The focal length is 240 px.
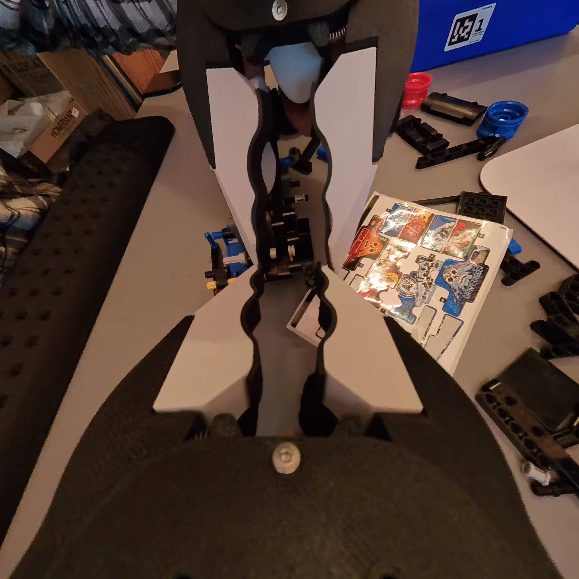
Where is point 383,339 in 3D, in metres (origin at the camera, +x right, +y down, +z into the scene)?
(0.032, 0.017, 0.083)

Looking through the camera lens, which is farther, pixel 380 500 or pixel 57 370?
pixel 57 370

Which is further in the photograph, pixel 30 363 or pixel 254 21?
pixel 30 363

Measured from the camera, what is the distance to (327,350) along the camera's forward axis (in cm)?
7.9

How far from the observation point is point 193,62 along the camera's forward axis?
10.8 centimetres

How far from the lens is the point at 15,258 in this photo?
0.760ft

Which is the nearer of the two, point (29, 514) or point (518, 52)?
point (29, 514)

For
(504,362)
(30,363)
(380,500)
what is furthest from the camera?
(30,363)

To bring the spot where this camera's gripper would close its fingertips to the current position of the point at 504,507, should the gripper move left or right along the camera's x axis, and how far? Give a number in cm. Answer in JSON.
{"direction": "right", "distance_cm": 4.0}

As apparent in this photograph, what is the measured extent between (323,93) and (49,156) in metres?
2.531

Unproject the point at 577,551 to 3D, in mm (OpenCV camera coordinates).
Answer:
(130, 118, 110)

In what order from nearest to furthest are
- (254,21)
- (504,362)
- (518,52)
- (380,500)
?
(380,500) → (254,21) → (504,362) → (518,52)

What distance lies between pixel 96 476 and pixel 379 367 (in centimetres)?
7.2

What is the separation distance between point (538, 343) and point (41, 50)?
50.0 cm

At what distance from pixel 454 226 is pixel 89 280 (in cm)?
31.0

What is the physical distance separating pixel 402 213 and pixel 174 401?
0.688ft

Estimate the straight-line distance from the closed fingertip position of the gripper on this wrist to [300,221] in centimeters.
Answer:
4.4

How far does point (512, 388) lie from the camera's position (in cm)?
13.9

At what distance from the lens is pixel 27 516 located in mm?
153

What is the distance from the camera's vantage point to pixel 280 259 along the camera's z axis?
0.157 meters

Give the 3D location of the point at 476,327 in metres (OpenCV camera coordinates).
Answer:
(0.122, 0.025, 0.159)

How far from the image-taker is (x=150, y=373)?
7.1 centimetres

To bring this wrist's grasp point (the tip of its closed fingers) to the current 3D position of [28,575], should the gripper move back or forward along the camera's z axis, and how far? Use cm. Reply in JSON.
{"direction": "back", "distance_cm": 11.4}

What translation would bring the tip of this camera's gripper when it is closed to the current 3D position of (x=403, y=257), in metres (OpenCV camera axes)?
(0.088, -0.010, 0.036)

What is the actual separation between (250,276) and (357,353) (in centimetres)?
6.3

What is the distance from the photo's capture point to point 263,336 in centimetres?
18.2

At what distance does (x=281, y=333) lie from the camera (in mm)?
180
